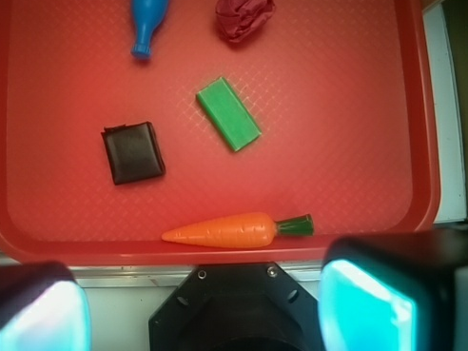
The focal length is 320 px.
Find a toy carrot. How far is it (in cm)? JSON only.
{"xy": [236, 230], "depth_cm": 26.5}
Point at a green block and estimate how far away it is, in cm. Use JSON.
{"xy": [228, 113], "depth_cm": 28.3}
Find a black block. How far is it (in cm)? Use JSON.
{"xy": [134, 151], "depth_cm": 27.4}
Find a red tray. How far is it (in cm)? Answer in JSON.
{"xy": [344, 116], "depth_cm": 29.6}
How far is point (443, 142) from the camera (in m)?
0.298
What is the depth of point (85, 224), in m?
0.281
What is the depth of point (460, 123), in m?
0.296
